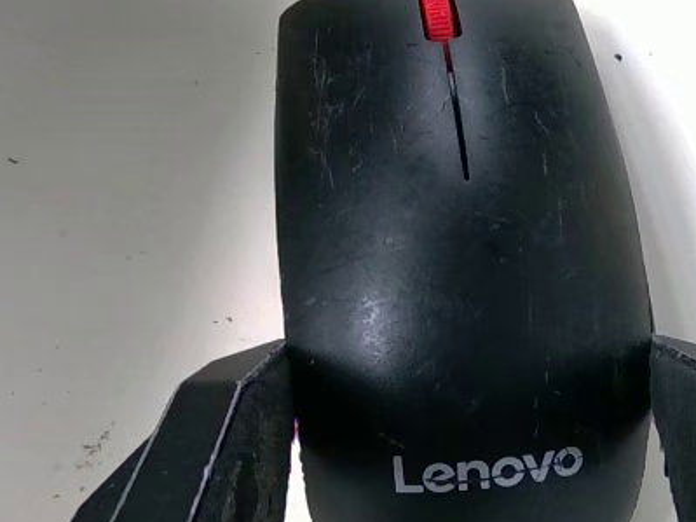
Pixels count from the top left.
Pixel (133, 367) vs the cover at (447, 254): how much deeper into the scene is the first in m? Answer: About 0.036 metres
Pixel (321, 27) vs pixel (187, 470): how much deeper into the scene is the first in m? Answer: About 0.055 metres
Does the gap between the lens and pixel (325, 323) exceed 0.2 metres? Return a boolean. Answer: False
